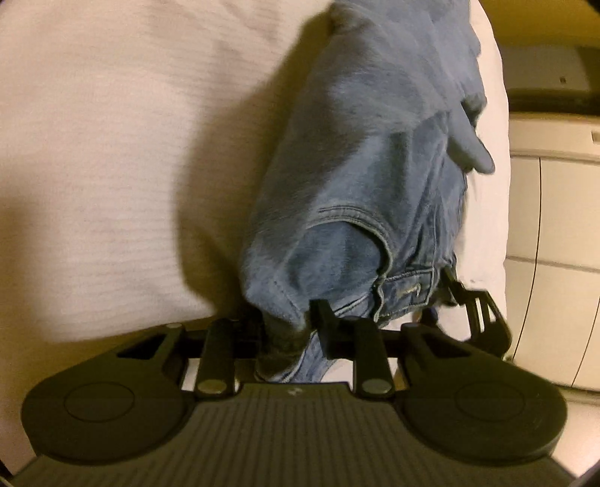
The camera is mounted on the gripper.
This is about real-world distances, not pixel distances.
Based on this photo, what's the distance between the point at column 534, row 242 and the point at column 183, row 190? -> 2.322 meters.
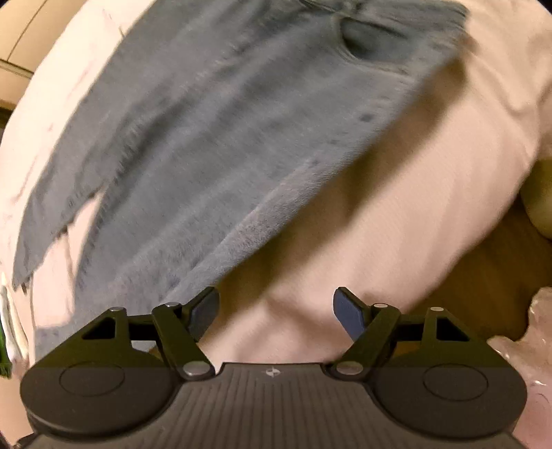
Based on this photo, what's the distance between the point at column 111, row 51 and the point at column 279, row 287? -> 0.617 meters.
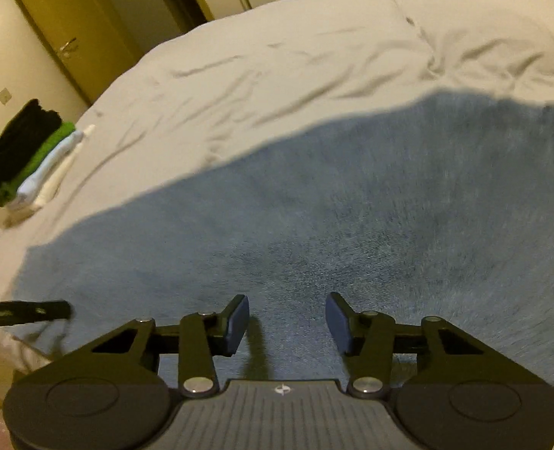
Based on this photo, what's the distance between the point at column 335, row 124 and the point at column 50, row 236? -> 0.470 meters.
